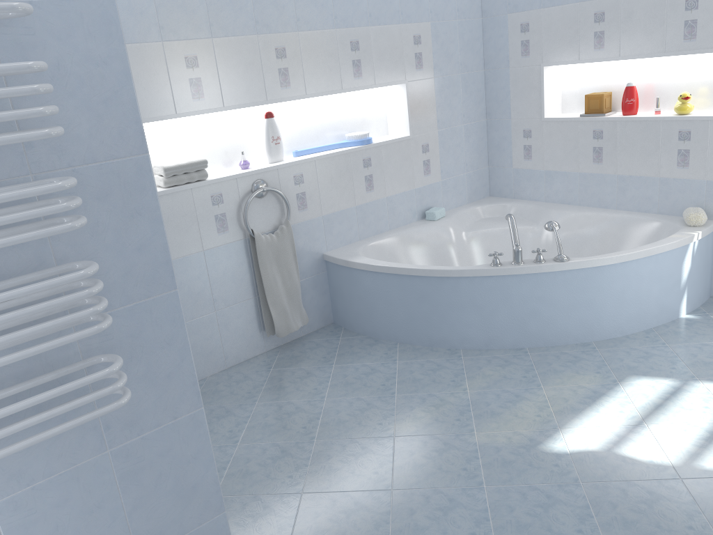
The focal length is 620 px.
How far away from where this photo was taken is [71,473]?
1428 mm

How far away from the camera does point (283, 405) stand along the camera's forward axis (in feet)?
9.49

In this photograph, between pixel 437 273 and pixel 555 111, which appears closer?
pixel 437 273

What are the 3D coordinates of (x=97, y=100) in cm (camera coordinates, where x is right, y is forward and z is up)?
(-56, 132, 36)

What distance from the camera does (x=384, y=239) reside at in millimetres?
3808

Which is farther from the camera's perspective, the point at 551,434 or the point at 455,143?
the point at 455,143

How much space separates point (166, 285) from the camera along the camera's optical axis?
4.91 feet

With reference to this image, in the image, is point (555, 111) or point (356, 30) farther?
point (555, 111)

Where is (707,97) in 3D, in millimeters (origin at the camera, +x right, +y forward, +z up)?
(1936, 3410, 936)

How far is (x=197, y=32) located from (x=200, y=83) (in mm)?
233

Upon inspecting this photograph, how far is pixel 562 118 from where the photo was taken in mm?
3893

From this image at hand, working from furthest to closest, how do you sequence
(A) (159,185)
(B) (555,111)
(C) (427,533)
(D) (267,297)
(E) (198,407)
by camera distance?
(B) (555,111) → (D) (267,297) → (A) (159,185) → (C) (427,533) → (E) (198,407)

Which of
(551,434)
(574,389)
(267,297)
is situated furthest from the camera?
(267,297)

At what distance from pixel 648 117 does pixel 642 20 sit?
1.71 ft

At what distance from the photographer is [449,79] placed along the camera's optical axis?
4.04m

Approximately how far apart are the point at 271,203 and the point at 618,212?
2.09 m

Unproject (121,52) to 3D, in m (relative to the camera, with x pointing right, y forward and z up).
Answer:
(-0.51, 1.34, 0.47)

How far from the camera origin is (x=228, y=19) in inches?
118

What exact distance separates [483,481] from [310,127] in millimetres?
2246

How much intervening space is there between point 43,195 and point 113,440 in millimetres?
601

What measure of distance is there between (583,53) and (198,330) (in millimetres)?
2734

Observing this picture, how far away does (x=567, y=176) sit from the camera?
157 inches

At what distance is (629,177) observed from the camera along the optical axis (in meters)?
3.68
